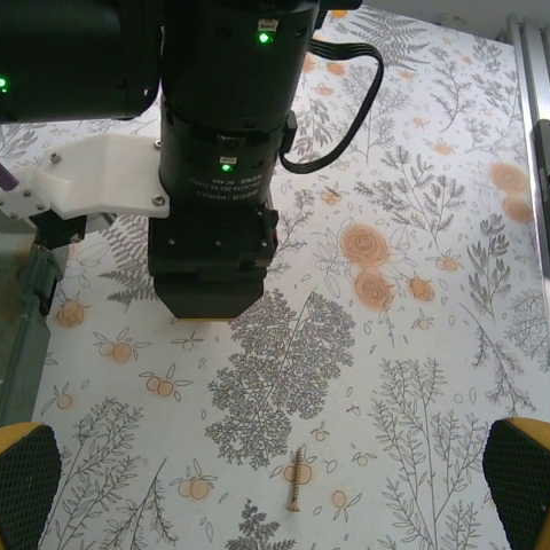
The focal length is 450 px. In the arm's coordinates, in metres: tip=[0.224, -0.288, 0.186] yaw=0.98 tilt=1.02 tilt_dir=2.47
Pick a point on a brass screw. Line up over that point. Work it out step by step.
Brass screw: pixel (298, 455)
Where the gripper would land: (234, 518)
Gap right in the picture ≈ 0.038 m
Gap up in the picture ≈ 0.034 m
Picture right, in the arm's axes = (cos(yaw), sin(yaw)) = (cos(0.98), sin(0.98)) = (0.557, 0.830)
Picture up, in the arm's axes = (-sin(yaw), cos(yaw)) = (-0.830, 0.557)
Move = gap right × picture right + gap up × picture up = 0.038 × (0.557, 0.830) + 0.034 × (-0.830, 0.557) = (-0.007, 0.050) m
Target = tip + move = (0.224, -0.288) + (-0.007, 0.050) = (0.217, -0.238) m
Length of the move = √((-0.007)² + 0.050²) = 0.050 m
Lined up to begin with (within 0.02 m)? 0.050 ≥ 0.02, so no
